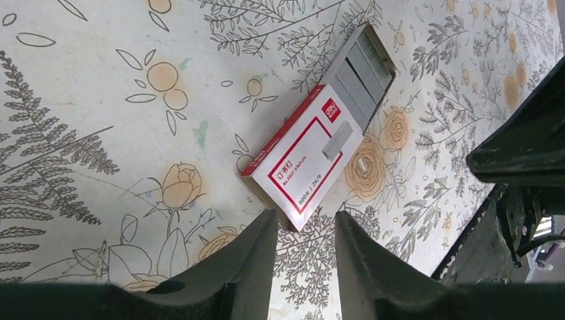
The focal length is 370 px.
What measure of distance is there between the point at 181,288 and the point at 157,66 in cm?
10.2

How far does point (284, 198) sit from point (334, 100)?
0.197 ft

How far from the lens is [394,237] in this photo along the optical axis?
23.7 centimetres

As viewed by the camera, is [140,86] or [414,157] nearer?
[140,86]

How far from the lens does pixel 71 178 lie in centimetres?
12.9

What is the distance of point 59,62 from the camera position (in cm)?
12.8

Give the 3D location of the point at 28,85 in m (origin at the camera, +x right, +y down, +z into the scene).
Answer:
(-0.080, -0.023, 0.123)

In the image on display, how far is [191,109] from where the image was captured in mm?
156

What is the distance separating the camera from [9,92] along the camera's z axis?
12.0 cm

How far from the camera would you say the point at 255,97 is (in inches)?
6.90

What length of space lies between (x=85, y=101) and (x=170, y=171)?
0.04m

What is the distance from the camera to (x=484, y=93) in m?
0.33

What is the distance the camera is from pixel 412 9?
0.861 ft

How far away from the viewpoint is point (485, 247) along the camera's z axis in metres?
0.32

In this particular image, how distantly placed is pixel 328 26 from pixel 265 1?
1.70 inches

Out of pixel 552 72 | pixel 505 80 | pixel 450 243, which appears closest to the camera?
pixel 552 72

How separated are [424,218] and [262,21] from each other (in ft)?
0.59

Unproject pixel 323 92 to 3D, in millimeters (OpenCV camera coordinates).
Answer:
(21, -34, 186)

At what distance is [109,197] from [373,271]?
0.10 metres

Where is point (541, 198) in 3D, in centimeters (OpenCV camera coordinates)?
(28.1, 4.1, 37.2)

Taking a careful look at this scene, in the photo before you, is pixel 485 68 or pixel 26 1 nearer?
pixel 26 1

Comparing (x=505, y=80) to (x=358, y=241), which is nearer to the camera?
(x=358, y=241)

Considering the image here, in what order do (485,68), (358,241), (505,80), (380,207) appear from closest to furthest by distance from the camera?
(358,241)
(380,207)
(485,68)
(505,80)
